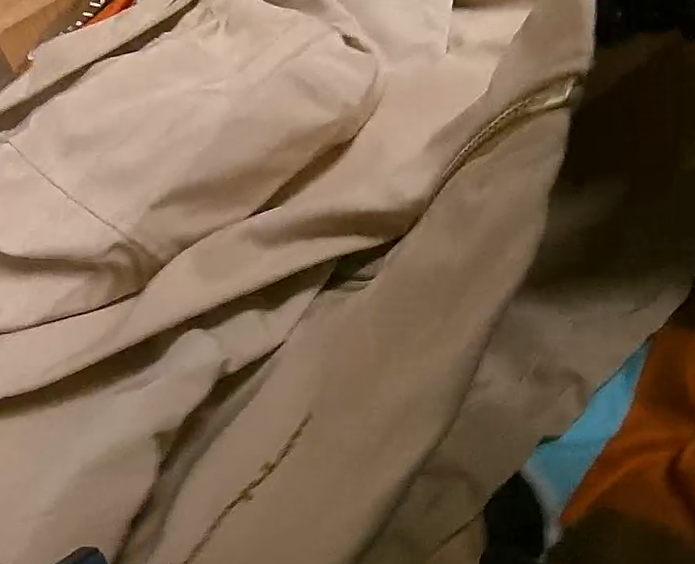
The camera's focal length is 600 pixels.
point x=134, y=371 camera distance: 22.9 centimeters
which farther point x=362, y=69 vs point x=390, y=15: point x=390, y=15
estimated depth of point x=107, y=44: 34.1 centimeters
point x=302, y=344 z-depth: 22.9 centimeters
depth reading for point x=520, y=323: 19.8 centimeters
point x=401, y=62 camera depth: 36.2 centimeters
